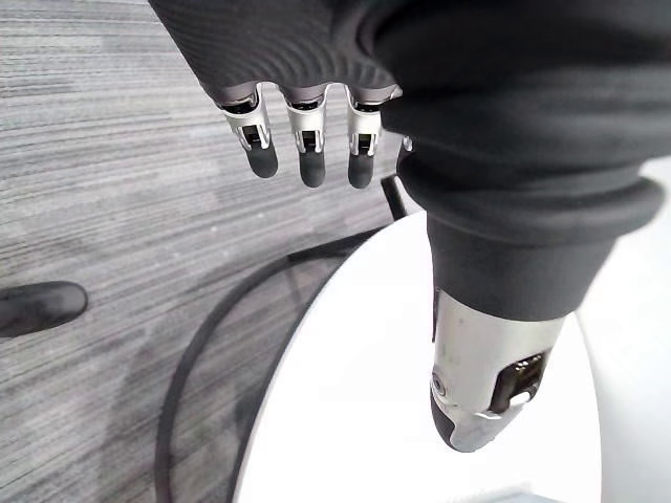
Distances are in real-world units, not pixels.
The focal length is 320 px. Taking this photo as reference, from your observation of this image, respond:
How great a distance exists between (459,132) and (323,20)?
0.04 m

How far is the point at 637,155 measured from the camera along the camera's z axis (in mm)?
47

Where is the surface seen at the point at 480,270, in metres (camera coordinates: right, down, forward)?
(0.026, 0.002, 0.061)

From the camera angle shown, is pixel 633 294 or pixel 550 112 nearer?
pixel 550 112

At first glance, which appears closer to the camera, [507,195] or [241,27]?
[507,195]

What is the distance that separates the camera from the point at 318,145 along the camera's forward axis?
180 millimetres

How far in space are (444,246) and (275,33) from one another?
0.06m

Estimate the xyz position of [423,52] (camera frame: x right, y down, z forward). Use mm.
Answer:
(13, -34, 52)

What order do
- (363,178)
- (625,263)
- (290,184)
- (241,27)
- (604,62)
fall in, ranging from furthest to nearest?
(290,184) > (625,263) > (363,178) > (241,27) > (604,62)

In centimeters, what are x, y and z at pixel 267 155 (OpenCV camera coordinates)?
(-4.5, -6.2, 18.4)

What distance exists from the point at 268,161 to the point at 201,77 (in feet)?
0.29

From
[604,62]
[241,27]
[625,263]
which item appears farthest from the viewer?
[625,263]

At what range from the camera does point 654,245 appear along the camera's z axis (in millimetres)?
362

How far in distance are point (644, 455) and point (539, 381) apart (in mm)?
532

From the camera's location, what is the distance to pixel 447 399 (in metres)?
0.09

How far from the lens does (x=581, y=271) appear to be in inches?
2.38

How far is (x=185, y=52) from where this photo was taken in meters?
0.09

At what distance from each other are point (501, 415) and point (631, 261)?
0.42 metres

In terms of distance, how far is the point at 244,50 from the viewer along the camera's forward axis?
8.3cm

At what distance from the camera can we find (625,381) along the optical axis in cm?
41.2

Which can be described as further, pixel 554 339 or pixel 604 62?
pixel 554 339

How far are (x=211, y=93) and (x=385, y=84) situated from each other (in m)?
0.06

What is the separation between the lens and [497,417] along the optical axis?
85 millimetres
